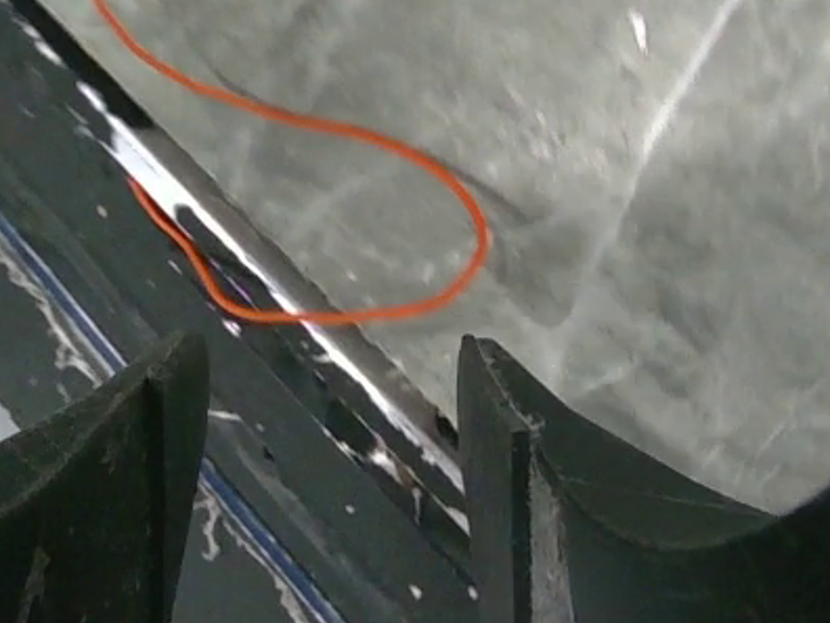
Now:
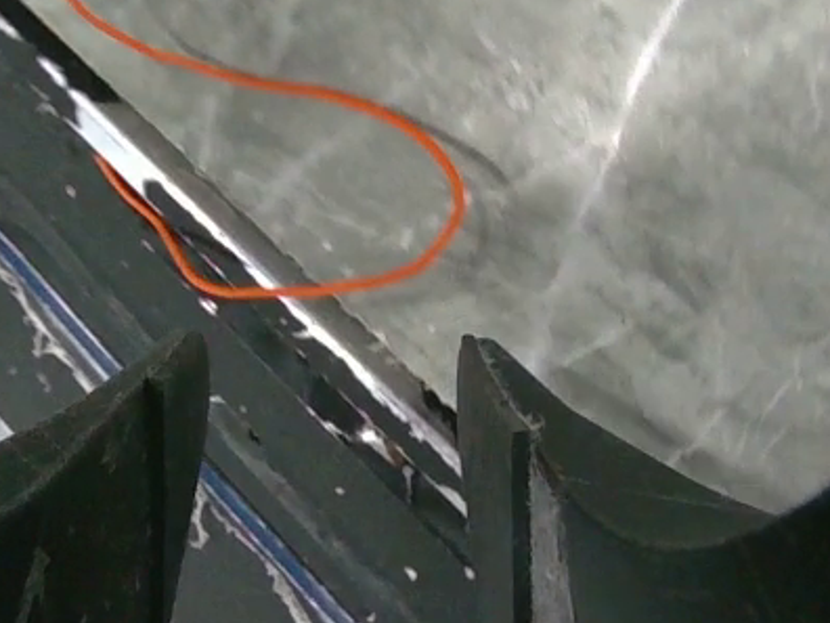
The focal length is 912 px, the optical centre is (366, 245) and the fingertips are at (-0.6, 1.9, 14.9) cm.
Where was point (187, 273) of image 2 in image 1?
[213, 295]
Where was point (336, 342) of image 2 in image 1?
[355, 368]
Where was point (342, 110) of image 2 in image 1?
[374, 149]
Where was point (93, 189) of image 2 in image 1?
[124, 210]
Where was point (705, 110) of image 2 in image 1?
[715, 167]
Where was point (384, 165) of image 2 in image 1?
[411, 203]
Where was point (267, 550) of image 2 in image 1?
[276, 564]
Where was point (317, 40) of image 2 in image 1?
[352, 83]
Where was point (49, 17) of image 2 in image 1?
[91, 45]
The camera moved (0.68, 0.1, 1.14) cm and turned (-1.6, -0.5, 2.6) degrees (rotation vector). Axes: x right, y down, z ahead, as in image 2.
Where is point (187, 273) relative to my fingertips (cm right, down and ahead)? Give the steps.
In image 1: (213, 295)
Lens distortion: small
With the camera's turn undone = (213, 295) rotated by (1.6, 0.5, -2.6) degrees = (223, 276)
Shift in x = 223 − 187 = 36 px
Pixels from centre = 223 − 366 = -143 px
Depth = (focal length × move right − pixels from centre × move ahead) / shift = (912 × 0.68 − (-143) × 1.14) / 36 = (620.16 − (-163.02)) / 36 = 783.18 / 36 = 21.8 cm
Right of the camera = (x − centre x) × depth / focal length = (187 − 366) × 21.8 / 912 = -4.3 cm
Down from the camera = (y − centre y) × depth / focal length = (273 − 245) × 21.8 / 912 = 0.7 cm
Offset = (right, down, depth) − fingertips = (-4.3, 0.7, 21.8) − (-0.6, 1.9, 14.9) = (-3.7, -1.2, 6.9) cm
Between the fingers? no
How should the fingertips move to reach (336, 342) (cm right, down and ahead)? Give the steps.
In image 1: (355, 368)
Lens distortion: small
With the camera's turn undone = (355, 368) rotated by (1.6, 0.5, -2.6) degrees = (368, 342)
Shift in x = 368 − 336 = 32 px
Pixels from centre = 368 − 366 = 2 px
Depth = (focal length × move right − pixels from centre × move ahead) / shift = (912 × 0.68 − 2 × 1.14) / 32 = (620.16 − 2.28) / 32 = 617.88 / 32 = 19.3 cm
Right of the camera = (x − centre x) × depth / focal length = (336 − 366) × 19.3 / 912 = -0.6 cm
Down from the camera = (y − centre y) × depth / focal length = (342 − 245) × 19.3 / 912 = 2.1 cm
Offset = (right, down, depth) − fingertips = (-0.6, 2.1, 19.3) − (-0.6, 1.9, 14.9) = (0.0, 0.2, 4.4) cm
Between the fingers? no
